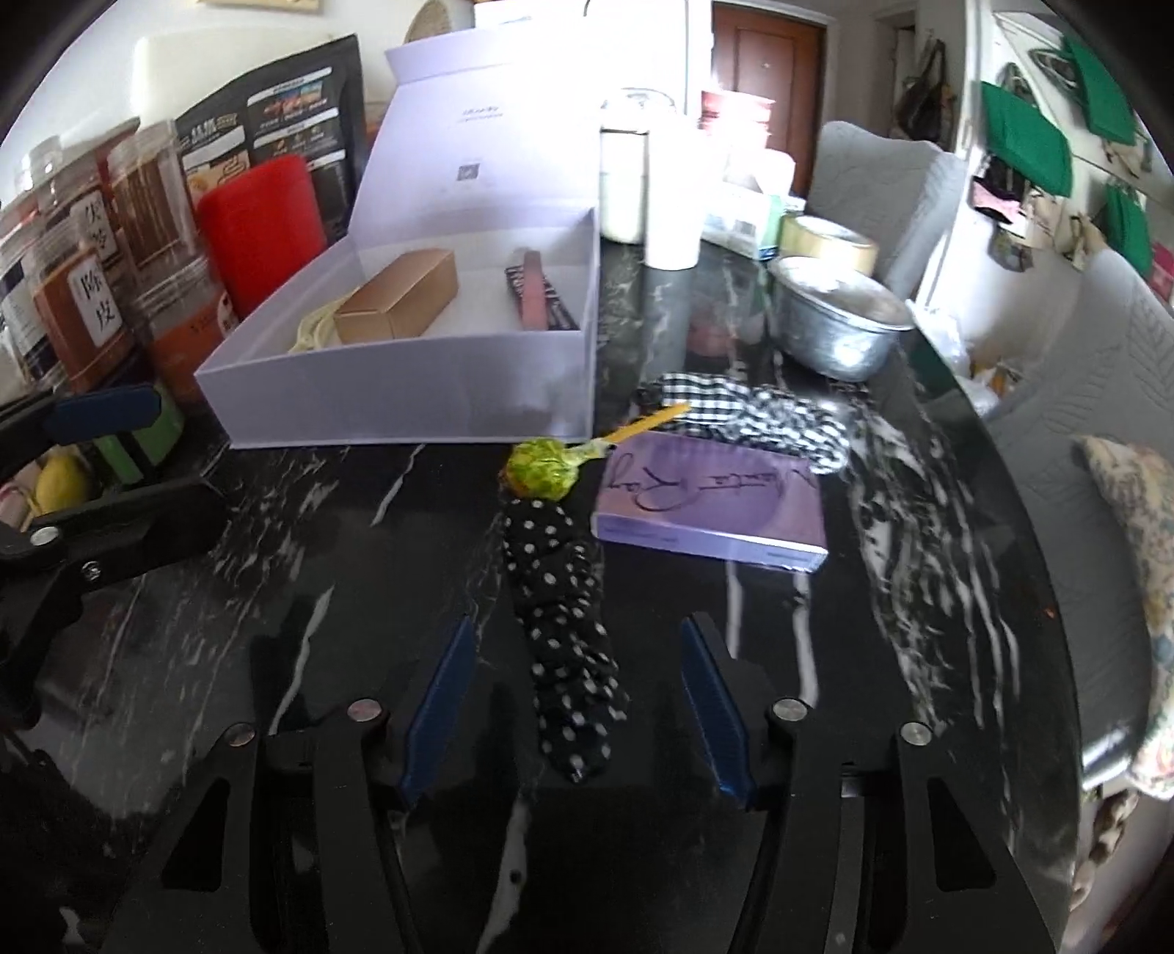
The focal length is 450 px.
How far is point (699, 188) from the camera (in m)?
0.302
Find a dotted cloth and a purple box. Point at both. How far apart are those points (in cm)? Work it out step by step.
Dotted cloth: pixel (580, 700), depth: about 11.3 cm
Purple box: pixel (682, 494), depth: about 16.9 cm
Gap in the image plane: about 6.8 cm
Depth gap = 16.9 - 11.3 = 5.6 cm
Total distance = sqrt(gap in the image plane^2 + depth gap^2) = sqrt(6.8^2 + 5.6^2) = 8.8 cm
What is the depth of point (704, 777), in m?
0.118
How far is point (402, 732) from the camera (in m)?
0.070
